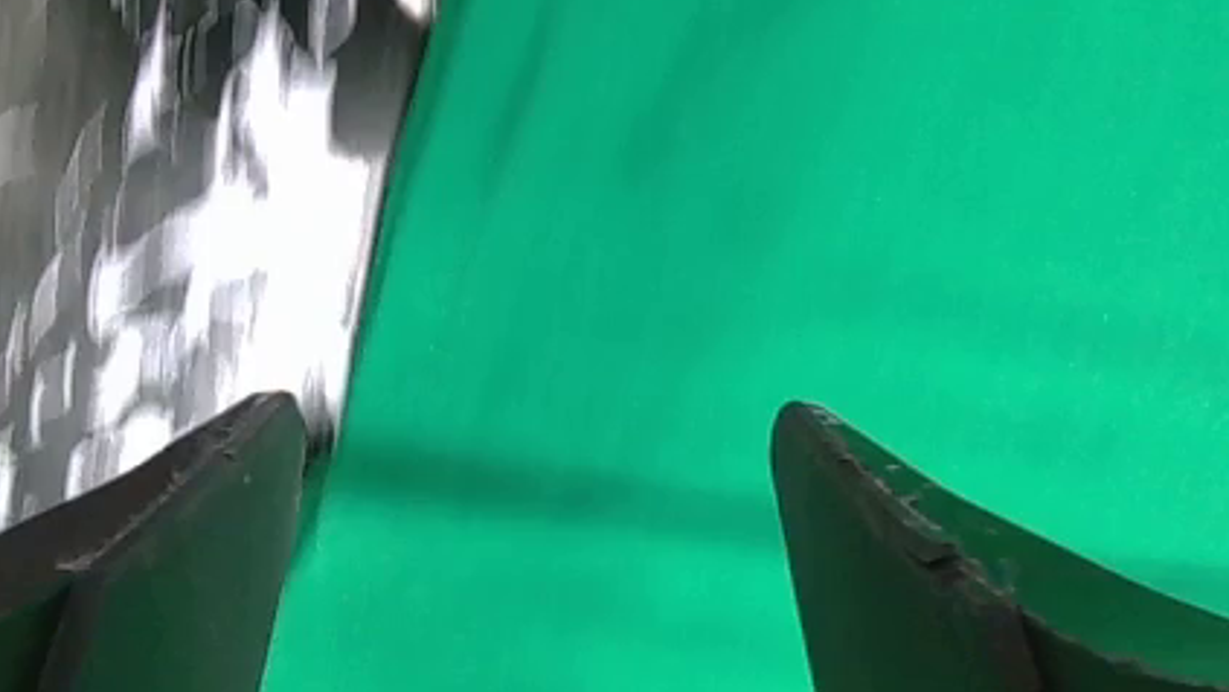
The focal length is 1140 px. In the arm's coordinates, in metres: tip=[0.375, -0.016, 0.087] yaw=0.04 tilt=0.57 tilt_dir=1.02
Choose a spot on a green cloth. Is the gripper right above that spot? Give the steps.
Green cloth: at (942, 68)
Spot straight below the gripper: (405, 246)
Gap right in the image ≈ 0.115 m
Gap up in the image ≈ 0.027 m
Image right, in the arm's axes = (cos(yaw), sin(yaw)) = (cos(0.04), sin(0.04)) = (0.999, 0.040)
Image up, in the arm's axes = (-sin(yaw), cos(yaw)) = (-0.040, 0.999)
Move = gap right · image right + gap up · image up = 0.115 · (0.999, 0.040) + 0.027 · (-0.040, 0.999) = (0.114, 0.032) m
Goal = tip + move = (0.375, -0.016) + (0.114, 0.032) = (0.489, 0.016) m
Distance to move = √(0.114² + 0.032²) = 0.118 m
Lined up (within 0.02 m)? 0.118 ≥ 0.02, so no
